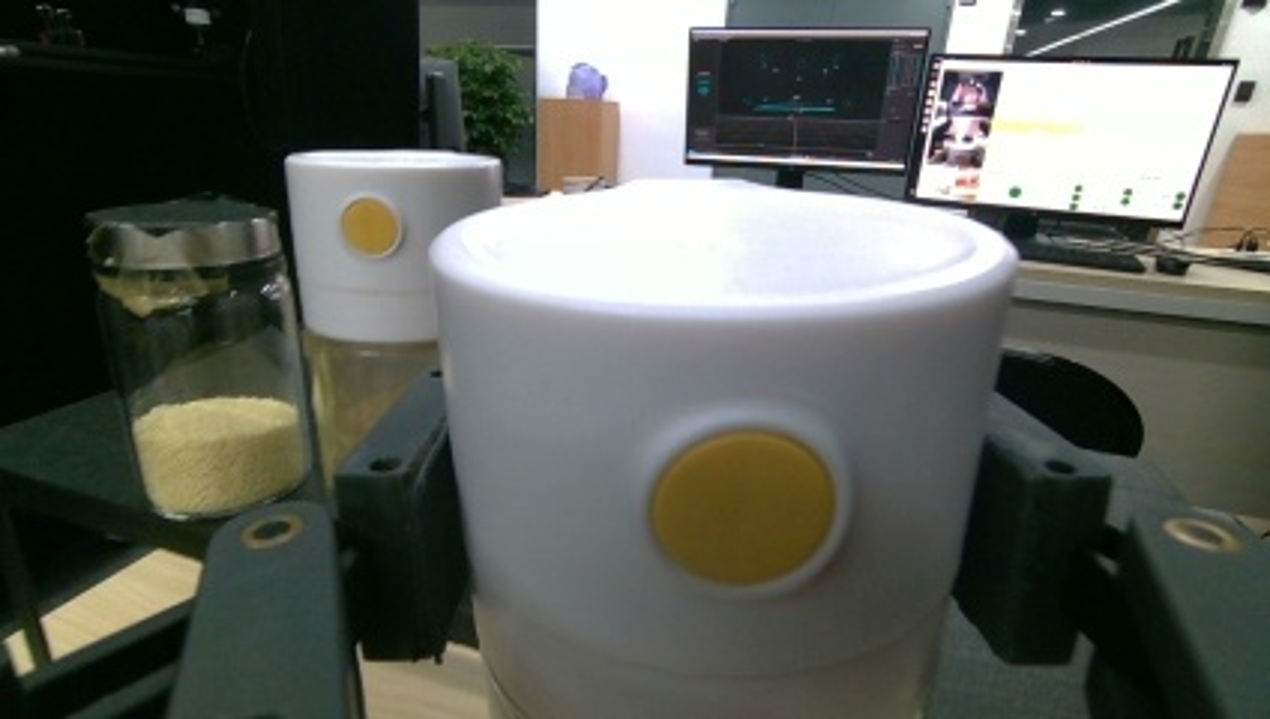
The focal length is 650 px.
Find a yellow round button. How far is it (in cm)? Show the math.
Location: (366, 220)
Edge pixels: (342, 227), (399, 227)
Span in the image = 399 - 342 = 57 px
Actual span ≈ 1.5 cm
Depth = focal length × actual span / span in the image = 650 × 1.5 / 57 = 17.1 cm
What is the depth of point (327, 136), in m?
1.42
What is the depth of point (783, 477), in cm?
4.6
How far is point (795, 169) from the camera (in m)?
1.78
